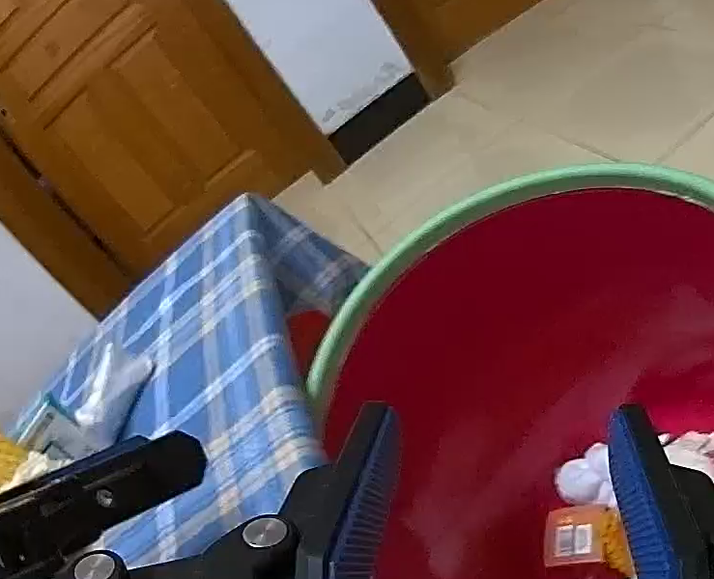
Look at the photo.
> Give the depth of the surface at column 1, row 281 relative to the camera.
1.75 m.
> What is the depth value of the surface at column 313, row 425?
0.27 m.
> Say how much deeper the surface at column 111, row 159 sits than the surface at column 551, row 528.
1.58 m.
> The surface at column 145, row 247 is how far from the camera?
2.15 m.
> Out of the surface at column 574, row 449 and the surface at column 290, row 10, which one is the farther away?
The surface at column 290, row 10.
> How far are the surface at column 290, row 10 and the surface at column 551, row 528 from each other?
1.65 m.
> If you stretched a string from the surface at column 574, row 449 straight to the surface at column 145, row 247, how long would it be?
2.00 m.
